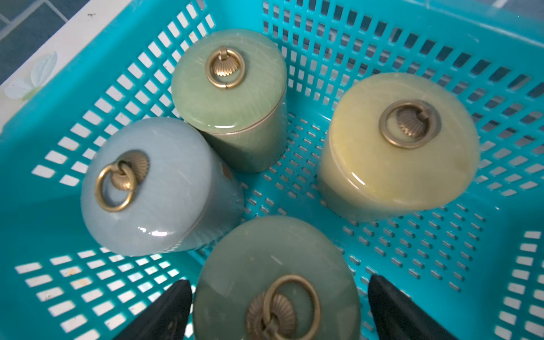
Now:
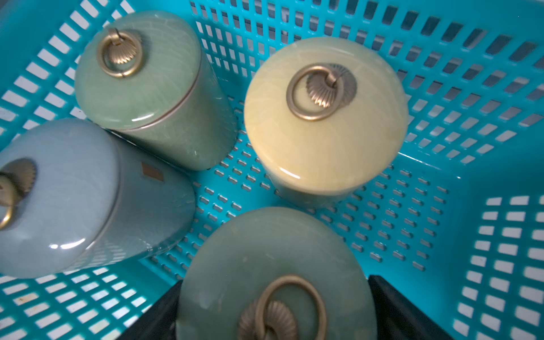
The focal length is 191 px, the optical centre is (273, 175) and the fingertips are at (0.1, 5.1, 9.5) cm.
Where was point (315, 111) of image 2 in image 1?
[405, 140]
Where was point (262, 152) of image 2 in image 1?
[349, 169]
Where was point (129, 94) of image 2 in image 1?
[228, 103]
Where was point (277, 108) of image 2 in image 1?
[369, 133]
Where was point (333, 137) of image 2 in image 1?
[417, 165]
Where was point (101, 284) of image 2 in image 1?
[159, 269]
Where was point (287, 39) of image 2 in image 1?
[353, 66]
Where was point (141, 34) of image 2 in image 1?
[243, 53]
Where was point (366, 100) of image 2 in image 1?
[450, 137]
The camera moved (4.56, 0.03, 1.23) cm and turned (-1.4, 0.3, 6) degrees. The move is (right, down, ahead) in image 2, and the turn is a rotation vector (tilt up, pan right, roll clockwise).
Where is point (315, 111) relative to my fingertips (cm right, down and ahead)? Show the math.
Same point in image 1: (405, 140)
Lens distortion: small
Without the rotation = (405, 140) rotated by (1.4, -0.3, -6) degrees = (400, 122)
Disparity in x = 400 - 315 = 85 px
Pixels from centre = 400 - 273 = 127 px
Depth = (focal length * move right - pixels from centre * move ahead) / disparity = (191 * 4.56 - 127 * 1.23) / 85 = (870.96 - 156.21) / 85 = 714.75 / 85 = 8.4 cm
Right of the camera: about 1.8 cm
Down from the camera: about -2.6 cm
Offset = (right, down, depth) - fingertips = (1.8, -2.6, 8.4) - (0.1, 5.1, 9.5) = (1.7, -7.7, -1.1) cm
Between the fingers? no
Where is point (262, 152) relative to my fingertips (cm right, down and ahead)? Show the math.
Same point in image 1: (349, 169)
Lens distortion: small
Without the rotation = (349, 169) rotated by (1.4, -0.3, -6) degrees = (347, 156)
Disparity in x = 347 - 262 = 85 px
Pixels from centre = 347 - 273 = 74 px
Depth = (focal length * move right - pixels from centre * move ahead) / disparity = (191 * 4.56 - 74 * 1.23) / 85 = (870.96 - 91.02) / 85 = 779.94 / 85 = 9.2 cm
Right of the camera = (x - centre x) * depth / focal length = (262 - 273) * 9.2 / 191 = -0.5 cm
Down from the camera = (y - centre y) * depth / focal length = (152 - 175) * 9.2 / 191 = -1.1 cm
Offset = (right, down, depth) - fingertips = (-0.5, -1.1, 9.2) - (0.1, 5.1, 9.5) = (-0.6, -6.2, -0.3) cm
Between the fingers? no
